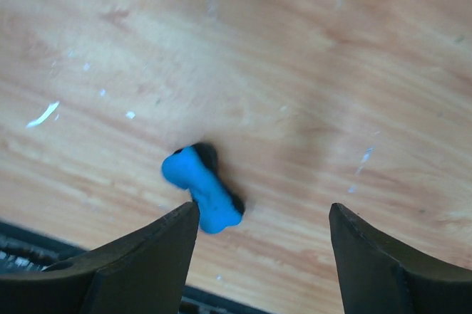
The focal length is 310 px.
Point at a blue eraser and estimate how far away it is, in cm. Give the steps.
Location: (189, 167)
Edges: (181, 149), (224, 228)
Size in pixels = sqrt((224 - 181)**2 + (228 - 149)**2) = 90 px
Actual size ~ 7.1 cm
Distance = focal length * actual size / size in pixels = 310 * 7.1 / 90 = 24.5 cm
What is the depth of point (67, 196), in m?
0.264
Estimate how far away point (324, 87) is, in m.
0.230
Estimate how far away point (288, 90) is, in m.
0.232
